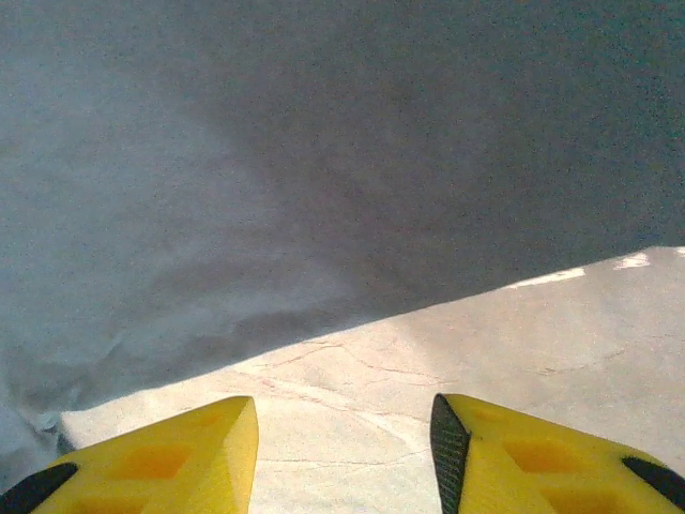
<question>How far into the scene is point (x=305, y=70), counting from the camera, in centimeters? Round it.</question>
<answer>13 centimeters</answer>
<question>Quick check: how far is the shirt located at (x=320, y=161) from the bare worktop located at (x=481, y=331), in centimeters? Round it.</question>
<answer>8 centimeters</answer>
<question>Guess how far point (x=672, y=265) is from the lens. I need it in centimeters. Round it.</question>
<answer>12 centimeters</answer>
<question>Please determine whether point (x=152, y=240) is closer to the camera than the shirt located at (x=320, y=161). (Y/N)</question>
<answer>N</answer>
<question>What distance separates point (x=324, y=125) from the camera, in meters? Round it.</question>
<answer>0.14 meters</answer>
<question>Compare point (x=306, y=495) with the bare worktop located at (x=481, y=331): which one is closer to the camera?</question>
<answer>the bare worktop located at (x=481, y=331)</answer>
